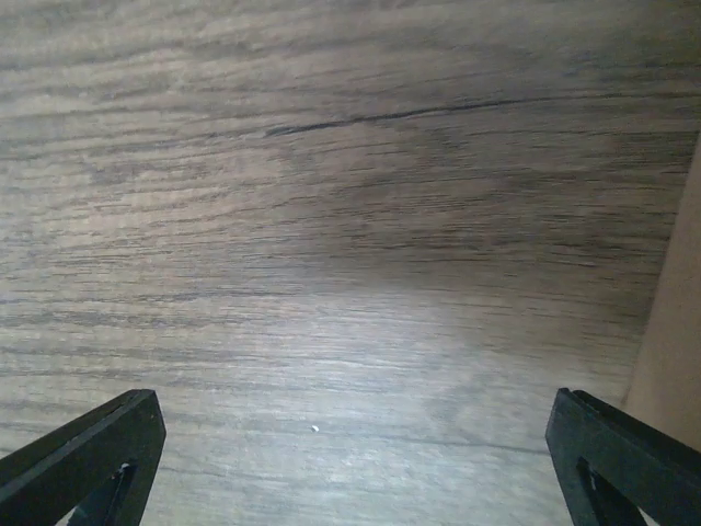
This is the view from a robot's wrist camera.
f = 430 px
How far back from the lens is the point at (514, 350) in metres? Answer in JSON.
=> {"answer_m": 0.128}
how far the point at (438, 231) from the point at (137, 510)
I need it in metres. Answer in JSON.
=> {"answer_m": 0.102}
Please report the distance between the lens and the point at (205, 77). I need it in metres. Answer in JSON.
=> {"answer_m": 0.141}
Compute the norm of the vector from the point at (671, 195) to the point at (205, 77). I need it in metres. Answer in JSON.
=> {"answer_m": 0.144}
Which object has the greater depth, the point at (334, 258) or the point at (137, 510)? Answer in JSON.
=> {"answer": "point at (334, 258)"}
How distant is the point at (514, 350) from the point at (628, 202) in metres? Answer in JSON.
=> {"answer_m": 0.052}
